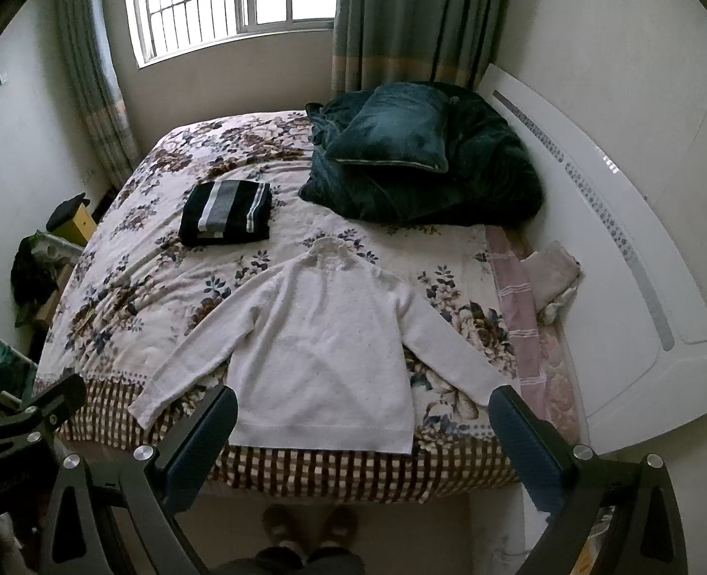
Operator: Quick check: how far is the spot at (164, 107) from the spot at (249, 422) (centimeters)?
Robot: roughly 216.4 centimeters
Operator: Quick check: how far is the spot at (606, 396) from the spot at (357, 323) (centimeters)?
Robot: roughly 73.4 centimeters
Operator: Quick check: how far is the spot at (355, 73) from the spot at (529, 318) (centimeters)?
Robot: roughly 156.4 centimeters
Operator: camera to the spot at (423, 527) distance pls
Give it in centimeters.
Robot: Somewhere near 79.4 centimeters.
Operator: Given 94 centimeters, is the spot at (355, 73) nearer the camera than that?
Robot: no
